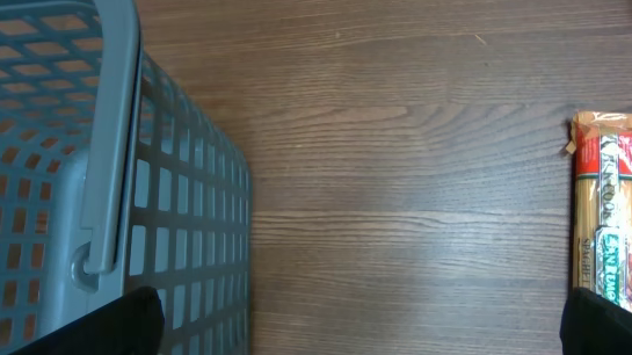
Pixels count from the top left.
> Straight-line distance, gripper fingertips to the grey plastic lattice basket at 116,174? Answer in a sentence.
The gap between the jaw tips and the grey plastic lattice basket at 116,174 is about 12.4 cm.
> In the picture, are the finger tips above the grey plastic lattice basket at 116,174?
No.
